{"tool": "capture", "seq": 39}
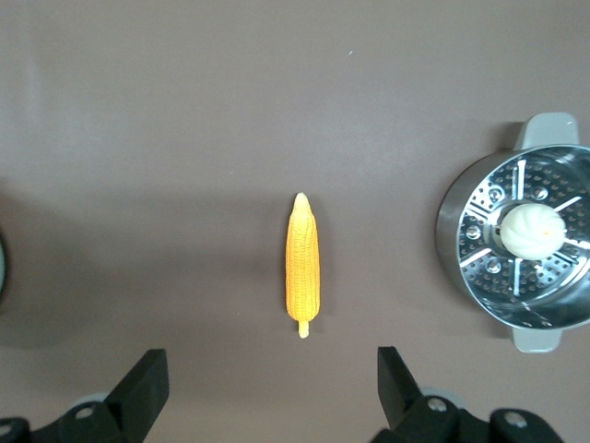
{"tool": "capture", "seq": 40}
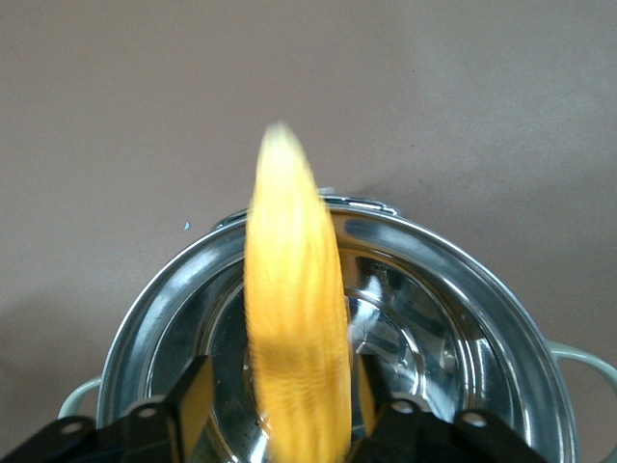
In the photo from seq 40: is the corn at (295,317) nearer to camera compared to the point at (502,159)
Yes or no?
Yes
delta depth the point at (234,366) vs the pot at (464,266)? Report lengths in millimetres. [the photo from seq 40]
Around 72 mm
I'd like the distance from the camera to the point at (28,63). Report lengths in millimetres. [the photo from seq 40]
Around 353 mm
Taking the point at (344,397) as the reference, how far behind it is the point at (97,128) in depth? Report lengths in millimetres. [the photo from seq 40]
Around 155 mm
